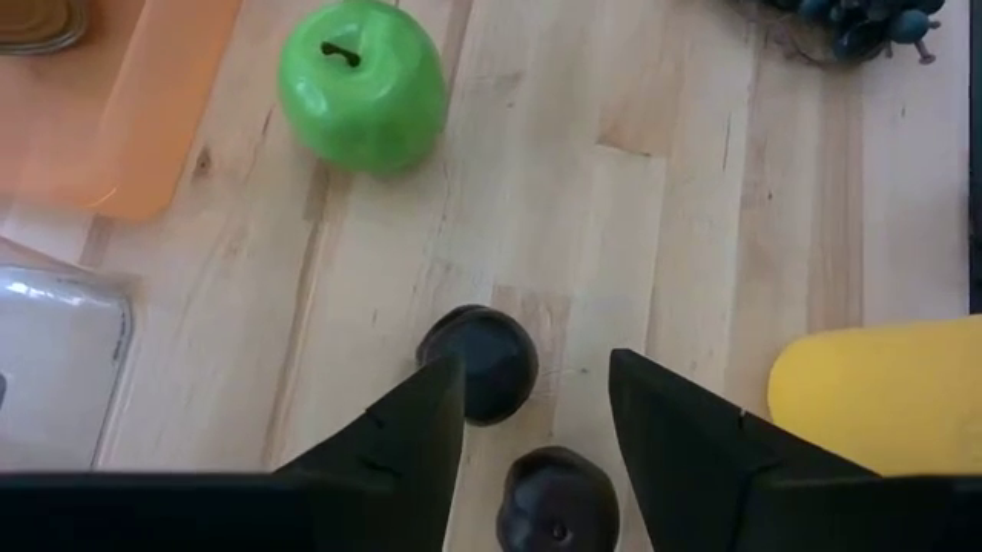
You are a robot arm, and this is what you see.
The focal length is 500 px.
* **the dark fruit at (560, 512) distance from viewpoint (inches):** 8
* **the orange bin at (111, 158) left or right of hand:** left
* **Up/down to aim the jaws at the dark fruit at (560, 512) (camera frame):** down
* **the apple at (362, 89) left-right relation to gripper:** left
* **forward distance from the fingertips along the approach axis to the apple at (362, 89) (inches):** 5
